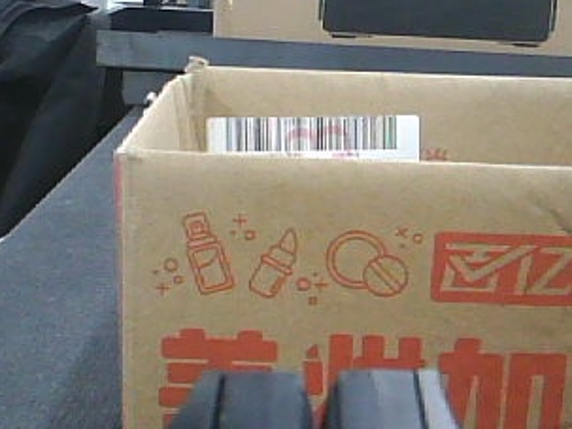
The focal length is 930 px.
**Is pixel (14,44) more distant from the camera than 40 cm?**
Yes.

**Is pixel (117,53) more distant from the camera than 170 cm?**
No.

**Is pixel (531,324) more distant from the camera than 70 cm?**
No.

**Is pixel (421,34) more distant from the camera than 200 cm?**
No.

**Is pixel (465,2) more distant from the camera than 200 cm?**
No.

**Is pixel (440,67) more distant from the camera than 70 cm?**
Yes.

